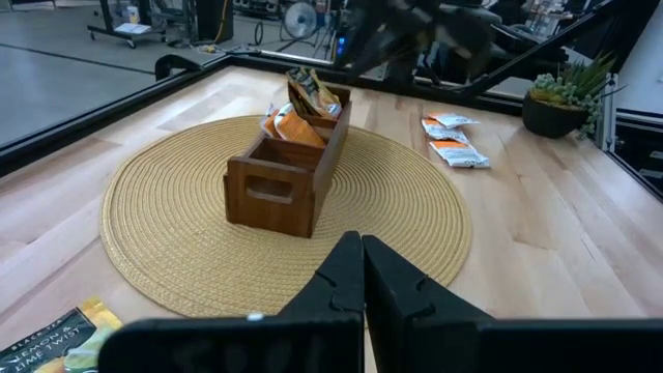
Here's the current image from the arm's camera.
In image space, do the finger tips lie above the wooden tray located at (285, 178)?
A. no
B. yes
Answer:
A
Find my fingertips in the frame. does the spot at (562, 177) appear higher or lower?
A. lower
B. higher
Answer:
B
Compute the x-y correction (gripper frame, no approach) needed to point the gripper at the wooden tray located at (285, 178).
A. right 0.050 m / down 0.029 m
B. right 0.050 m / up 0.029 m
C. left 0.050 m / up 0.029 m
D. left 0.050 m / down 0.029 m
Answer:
D
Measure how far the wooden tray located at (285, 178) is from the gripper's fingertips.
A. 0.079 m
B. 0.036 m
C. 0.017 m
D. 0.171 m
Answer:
D
